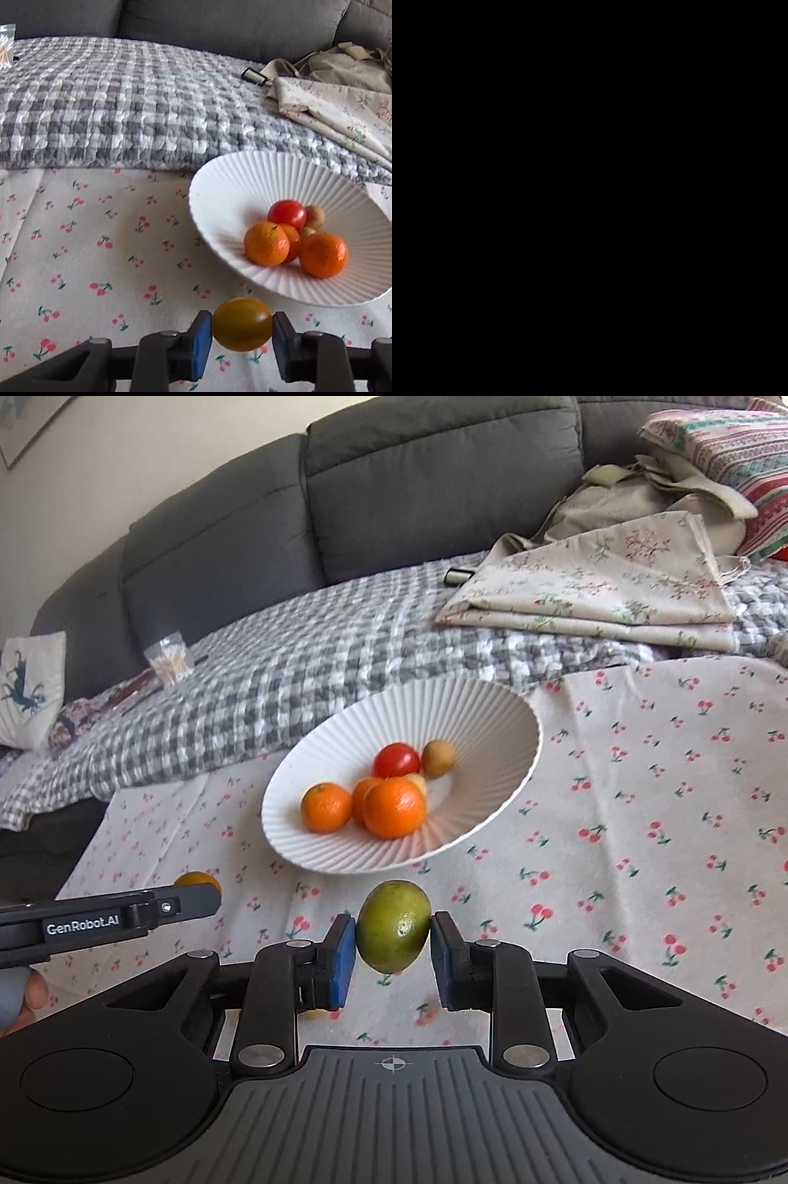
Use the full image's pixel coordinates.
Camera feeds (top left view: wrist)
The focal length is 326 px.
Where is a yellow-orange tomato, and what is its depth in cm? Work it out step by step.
Position in the image: (242, 329)
Edge pixels: (242, 297), (242, 352)
Size in the image = 352 − 297 = 55 px
Real size ≈ 2.6 cm
Depth = focal length × real size ÷ size in the image = 326 × 2.6 ÷ 55 = 15.4 cm
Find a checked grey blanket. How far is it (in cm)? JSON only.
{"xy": [94, 102], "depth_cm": 33.8}
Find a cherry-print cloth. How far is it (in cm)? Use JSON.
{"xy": [28, 254], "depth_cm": 23.5}
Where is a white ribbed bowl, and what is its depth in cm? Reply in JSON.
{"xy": [378, 228], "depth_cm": 33.0}
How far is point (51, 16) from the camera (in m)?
0.565
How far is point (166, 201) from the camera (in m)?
0.324
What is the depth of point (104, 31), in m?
0.650
